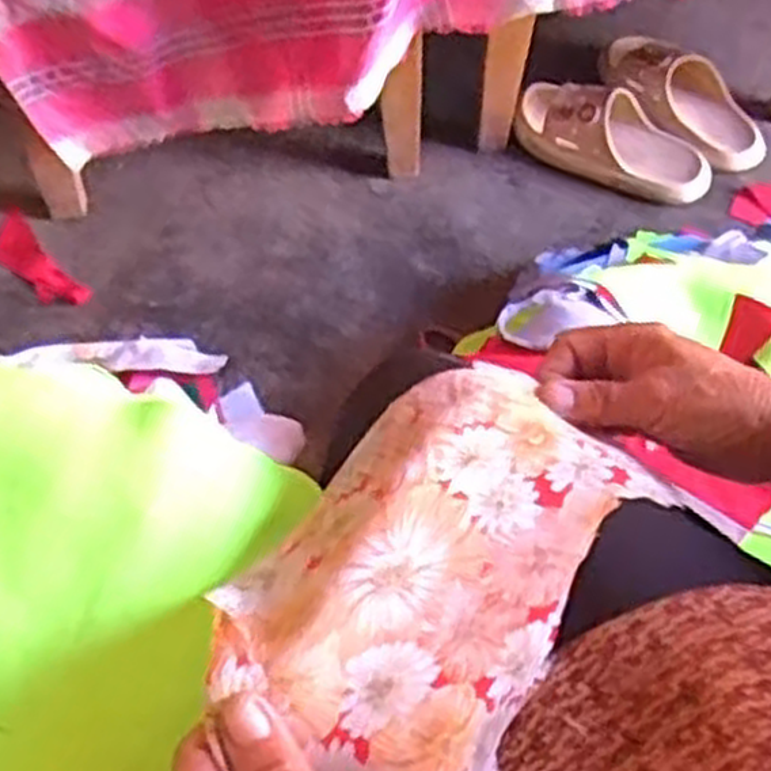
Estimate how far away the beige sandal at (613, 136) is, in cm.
115.2
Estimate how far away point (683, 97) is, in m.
1.166
